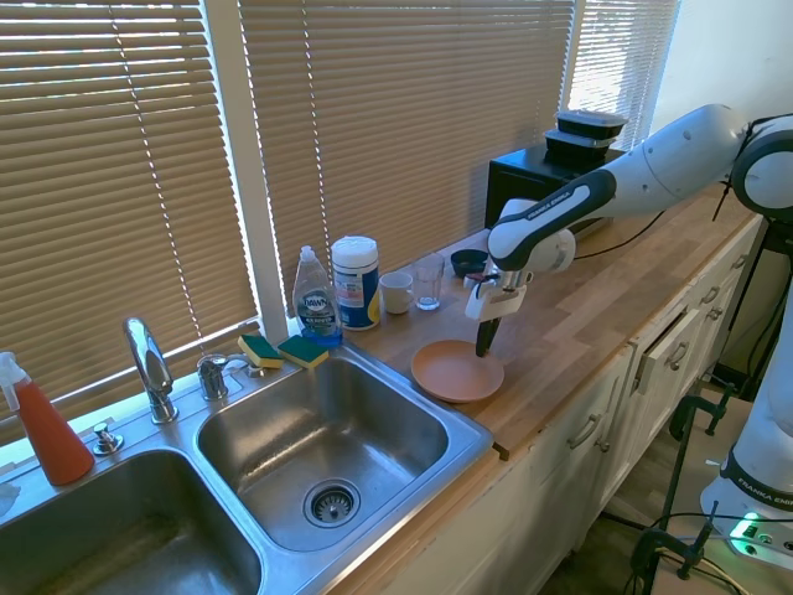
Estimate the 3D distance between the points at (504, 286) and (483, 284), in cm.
6.8
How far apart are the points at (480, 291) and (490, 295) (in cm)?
2.4
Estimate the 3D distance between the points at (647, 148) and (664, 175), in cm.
5.1
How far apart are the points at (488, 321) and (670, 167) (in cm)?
46.4
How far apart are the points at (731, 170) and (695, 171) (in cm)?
4.7
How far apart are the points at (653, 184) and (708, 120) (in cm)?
10.4
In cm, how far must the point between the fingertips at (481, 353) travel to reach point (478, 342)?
3.4
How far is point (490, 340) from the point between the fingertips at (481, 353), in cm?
3.7
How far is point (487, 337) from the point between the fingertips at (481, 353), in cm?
5.1
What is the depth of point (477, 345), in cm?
109.7
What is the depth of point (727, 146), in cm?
66.5
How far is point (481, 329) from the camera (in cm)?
107.9
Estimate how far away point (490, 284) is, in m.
1.008
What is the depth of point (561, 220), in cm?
80.8
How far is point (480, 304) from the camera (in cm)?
98.9
